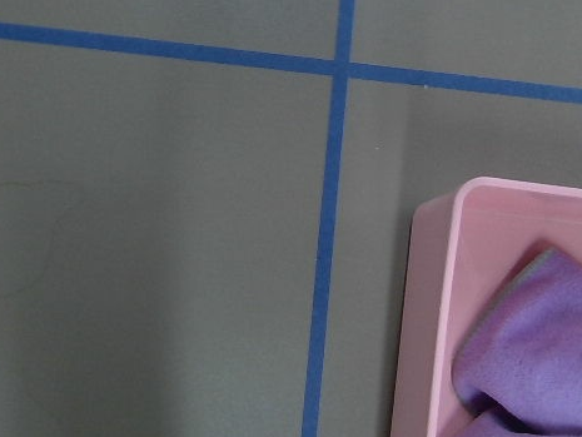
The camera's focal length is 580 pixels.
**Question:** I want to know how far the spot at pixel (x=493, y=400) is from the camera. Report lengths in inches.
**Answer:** 14.1 inches.

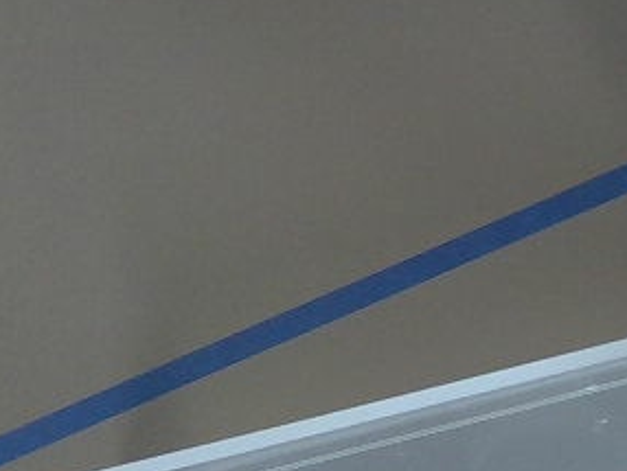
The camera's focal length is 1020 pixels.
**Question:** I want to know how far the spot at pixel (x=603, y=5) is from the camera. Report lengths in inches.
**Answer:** 14.6 inches.

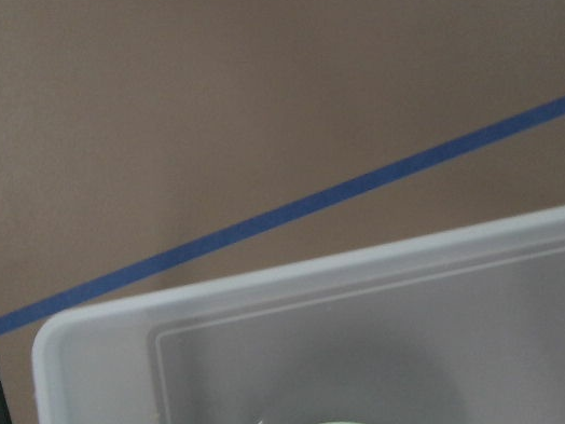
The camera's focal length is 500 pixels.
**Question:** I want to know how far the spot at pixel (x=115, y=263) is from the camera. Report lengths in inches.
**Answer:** 11.4 inches.

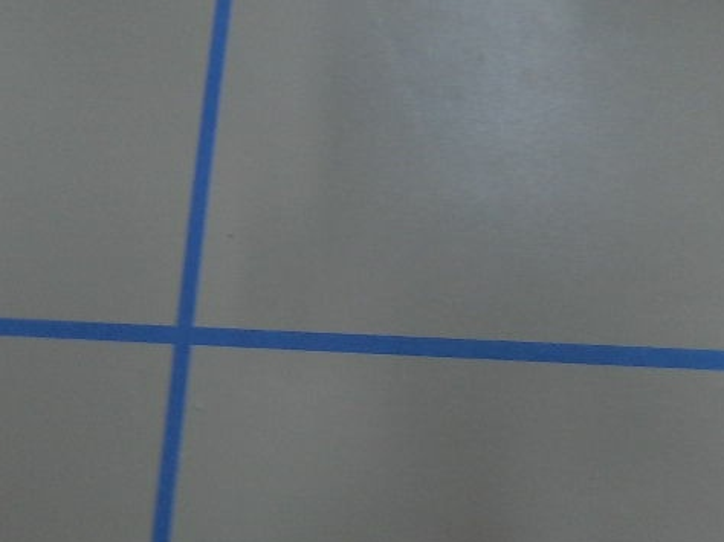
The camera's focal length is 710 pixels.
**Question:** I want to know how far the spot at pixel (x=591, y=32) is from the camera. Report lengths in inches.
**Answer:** 15.4 inches.

